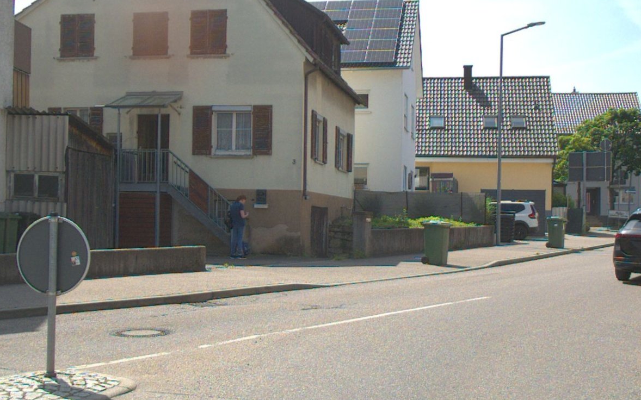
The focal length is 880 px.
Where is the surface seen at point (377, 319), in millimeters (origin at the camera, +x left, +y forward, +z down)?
(-719, 11109, 1447)

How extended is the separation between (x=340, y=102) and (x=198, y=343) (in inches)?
840

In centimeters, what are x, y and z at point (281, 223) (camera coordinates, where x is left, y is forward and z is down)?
(109, 2443, 62)

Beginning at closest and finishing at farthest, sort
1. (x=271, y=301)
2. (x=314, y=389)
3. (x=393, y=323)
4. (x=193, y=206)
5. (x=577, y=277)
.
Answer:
1. (x=314, y=389)
2. (x=393, y=323)
3. (x=271, y=301)
4. (x=577, y=277)
5. (x=193, y=206)

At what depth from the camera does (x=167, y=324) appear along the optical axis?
10799 millimetres

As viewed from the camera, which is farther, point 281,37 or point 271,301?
point 281,37

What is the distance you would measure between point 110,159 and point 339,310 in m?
13.0

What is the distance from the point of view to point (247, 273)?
17605mm

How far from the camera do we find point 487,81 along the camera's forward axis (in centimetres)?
5166

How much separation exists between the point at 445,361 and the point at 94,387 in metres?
3.34

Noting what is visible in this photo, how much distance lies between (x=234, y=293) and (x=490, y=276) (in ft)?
22.9

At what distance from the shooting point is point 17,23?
69.3ft

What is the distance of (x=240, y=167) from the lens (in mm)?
24705

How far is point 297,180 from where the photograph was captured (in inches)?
960

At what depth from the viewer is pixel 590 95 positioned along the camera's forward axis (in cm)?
7060

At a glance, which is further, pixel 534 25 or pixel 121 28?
pixel 534 25

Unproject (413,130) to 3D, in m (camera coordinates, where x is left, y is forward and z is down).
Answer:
(-4.42, 42.03, -3.20)

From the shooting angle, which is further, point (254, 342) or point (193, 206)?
point (193, 206)

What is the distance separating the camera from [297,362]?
813cm

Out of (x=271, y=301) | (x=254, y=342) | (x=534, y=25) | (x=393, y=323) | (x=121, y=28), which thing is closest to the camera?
(x=254, y=342)

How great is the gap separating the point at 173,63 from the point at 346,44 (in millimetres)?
7757

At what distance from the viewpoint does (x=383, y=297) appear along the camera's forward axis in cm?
1423

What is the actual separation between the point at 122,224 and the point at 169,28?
5.54 metres
